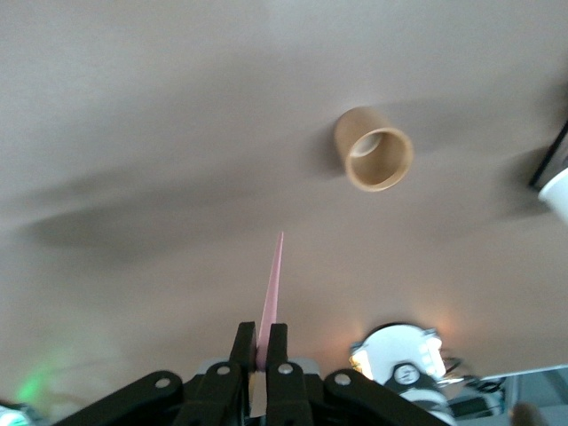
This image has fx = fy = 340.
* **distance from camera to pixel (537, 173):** 56.0cm
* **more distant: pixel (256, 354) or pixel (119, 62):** pixel (119, 62)
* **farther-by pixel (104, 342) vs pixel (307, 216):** 16.7cm
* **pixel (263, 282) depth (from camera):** 68.6cm
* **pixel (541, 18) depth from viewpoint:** 45.5cm
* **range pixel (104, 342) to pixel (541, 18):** 99.1cm
